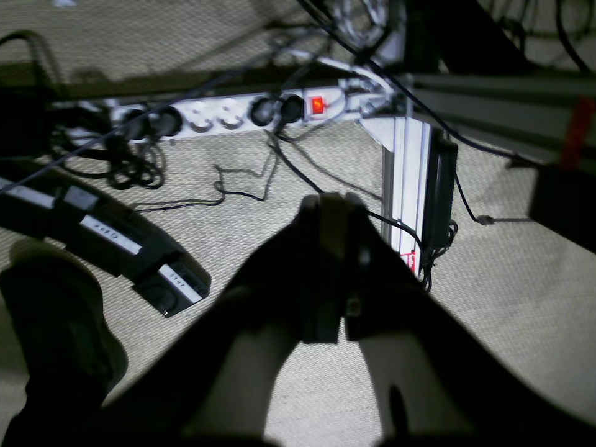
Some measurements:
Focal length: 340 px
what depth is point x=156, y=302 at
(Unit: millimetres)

681 mm

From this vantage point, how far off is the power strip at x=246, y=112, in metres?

0.493 m

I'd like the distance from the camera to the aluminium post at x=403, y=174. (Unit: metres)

0.593 m

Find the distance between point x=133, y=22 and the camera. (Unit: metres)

0.524 m

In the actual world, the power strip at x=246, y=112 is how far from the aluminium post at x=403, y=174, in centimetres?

29.1 cm

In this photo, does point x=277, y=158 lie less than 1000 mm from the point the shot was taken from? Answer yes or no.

yes

